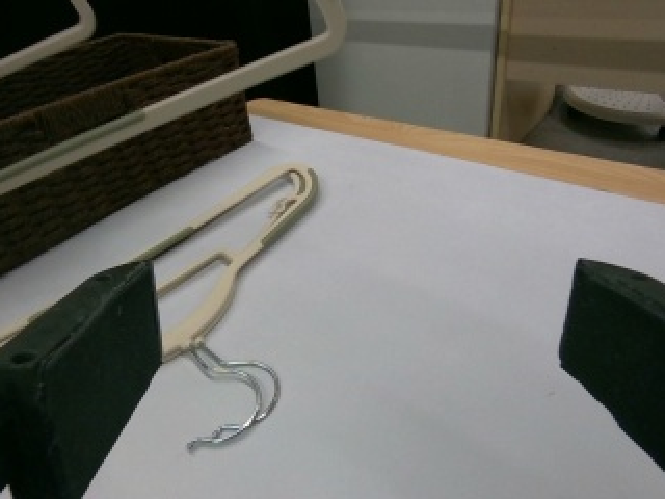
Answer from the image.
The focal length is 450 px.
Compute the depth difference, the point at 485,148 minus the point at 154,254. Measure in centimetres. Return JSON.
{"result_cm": 11.7}
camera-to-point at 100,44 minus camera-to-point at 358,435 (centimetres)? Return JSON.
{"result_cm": 38.1}
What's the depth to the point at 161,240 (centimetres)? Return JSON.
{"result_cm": 41.4}
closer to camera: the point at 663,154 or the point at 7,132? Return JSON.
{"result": "point at 7,132"}
